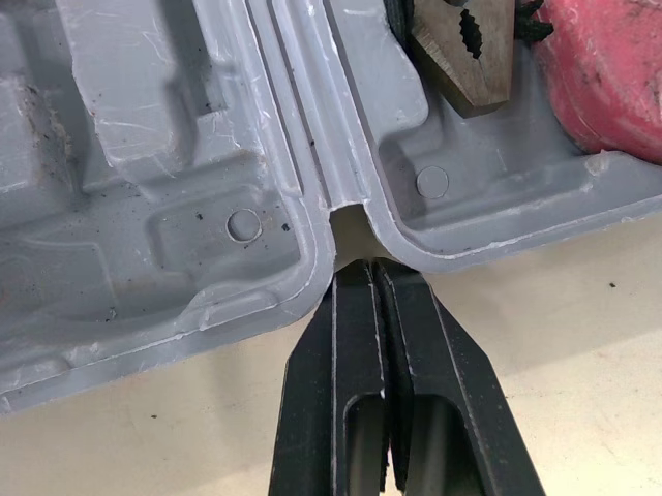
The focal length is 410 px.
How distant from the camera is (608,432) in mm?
105

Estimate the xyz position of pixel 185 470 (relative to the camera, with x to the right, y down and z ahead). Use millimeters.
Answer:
(-36, 55, 99)

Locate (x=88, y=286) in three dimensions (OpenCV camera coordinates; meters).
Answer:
(-0.058, 0.009, 0.095)

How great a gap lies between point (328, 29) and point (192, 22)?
3.1 centimetres

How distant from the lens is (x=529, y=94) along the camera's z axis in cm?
10.0

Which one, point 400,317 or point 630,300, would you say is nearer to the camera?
point 400,317

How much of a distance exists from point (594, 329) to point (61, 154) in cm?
13.6

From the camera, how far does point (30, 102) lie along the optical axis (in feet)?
0.272

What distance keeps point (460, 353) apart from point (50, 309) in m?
0.091

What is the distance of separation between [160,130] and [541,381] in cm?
10.9

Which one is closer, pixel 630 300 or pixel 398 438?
pixel 398 438

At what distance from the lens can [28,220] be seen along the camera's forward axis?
0.298 ft

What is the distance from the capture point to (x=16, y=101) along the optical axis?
80 mm

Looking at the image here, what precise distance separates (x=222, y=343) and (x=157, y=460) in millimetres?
41

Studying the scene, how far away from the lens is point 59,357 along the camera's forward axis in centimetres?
8.0

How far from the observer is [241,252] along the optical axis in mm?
99

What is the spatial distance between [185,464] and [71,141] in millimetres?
82

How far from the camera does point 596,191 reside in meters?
0.089

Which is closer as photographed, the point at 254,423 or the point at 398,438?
the point at 398,438

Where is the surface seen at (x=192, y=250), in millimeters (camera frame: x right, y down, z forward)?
(-34, 0, 98)

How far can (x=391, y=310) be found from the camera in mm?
77
